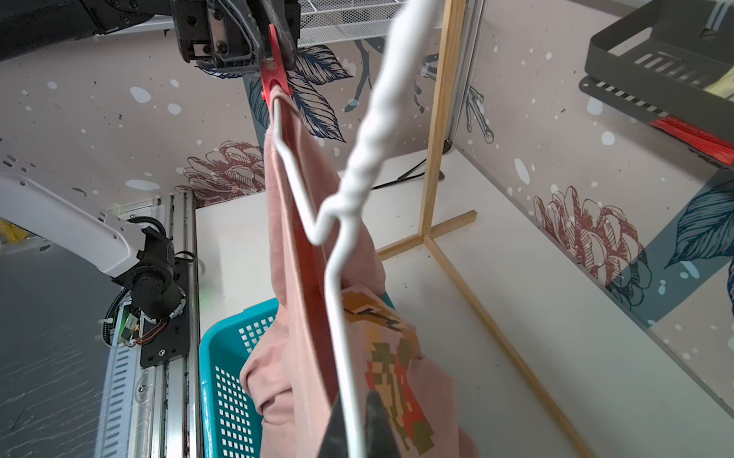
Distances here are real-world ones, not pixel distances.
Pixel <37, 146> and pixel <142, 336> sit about 17.0 in from each other.
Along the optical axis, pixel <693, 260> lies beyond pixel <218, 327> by 3.2 in.
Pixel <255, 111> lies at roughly 28.5 in from the camera.
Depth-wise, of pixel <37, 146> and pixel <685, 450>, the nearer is pixel <685, 450>.
